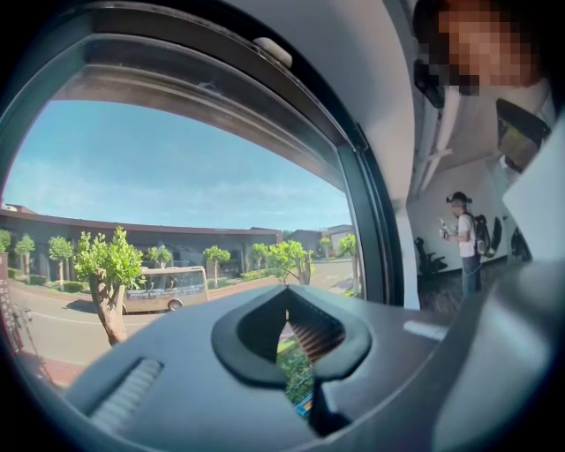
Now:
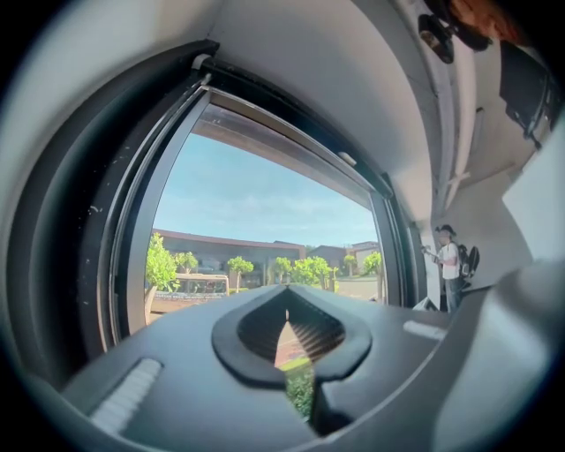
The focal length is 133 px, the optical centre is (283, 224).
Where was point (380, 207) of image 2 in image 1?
[352, 178]
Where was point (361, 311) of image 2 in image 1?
on the gripper
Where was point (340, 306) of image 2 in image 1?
on the gripper
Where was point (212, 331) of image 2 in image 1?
on the gripper
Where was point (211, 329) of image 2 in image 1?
on the gripper
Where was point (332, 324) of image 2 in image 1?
on the gripper
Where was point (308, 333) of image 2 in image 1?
on the gripper
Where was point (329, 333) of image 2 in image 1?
on the gripper
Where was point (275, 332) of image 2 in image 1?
on the gripper
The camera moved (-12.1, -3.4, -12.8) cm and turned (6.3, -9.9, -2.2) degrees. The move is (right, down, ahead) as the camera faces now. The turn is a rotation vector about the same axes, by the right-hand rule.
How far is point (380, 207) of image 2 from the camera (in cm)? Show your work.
Same point in image 1: (352, 178)
Lens distortion: too large to triangulate
Depth by eye ≈ 54.0 cm
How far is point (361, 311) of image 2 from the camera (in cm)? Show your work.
Same point in image 1: it moves with the camera, so can't triangulate
Depth by eye ≈ 6.1 cm
